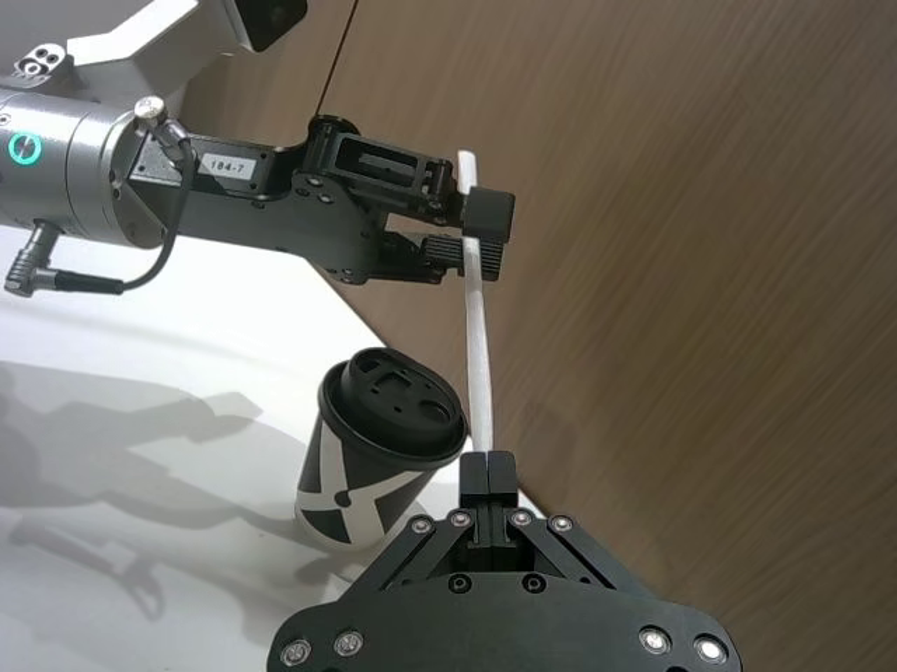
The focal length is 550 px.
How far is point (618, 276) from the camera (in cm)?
41.1
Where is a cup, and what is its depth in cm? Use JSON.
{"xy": [390, 426], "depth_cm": 28.8}
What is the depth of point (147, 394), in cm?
37.7
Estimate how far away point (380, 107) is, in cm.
58.1
